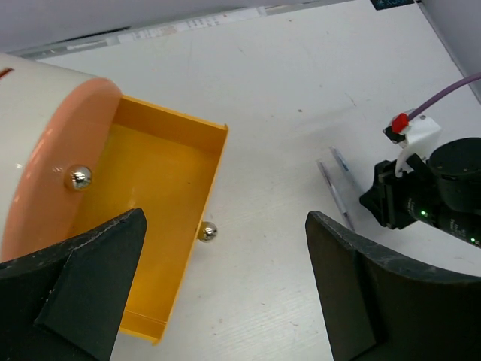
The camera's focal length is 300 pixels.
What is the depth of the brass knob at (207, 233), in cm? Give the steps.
Real size ≈ 2.1 cm
Endpoints: (207, 221), (207, 241)
Size in pixels = 241 − 221 = 20 px
Depth = focal length × real size ÷ size in pixels = 300 × 2.1 ÷ 20 = 31.5 cm
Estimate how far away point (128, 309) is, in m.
0.32
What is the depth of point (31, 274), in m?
0.07
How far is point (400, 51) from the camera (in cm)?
61.3
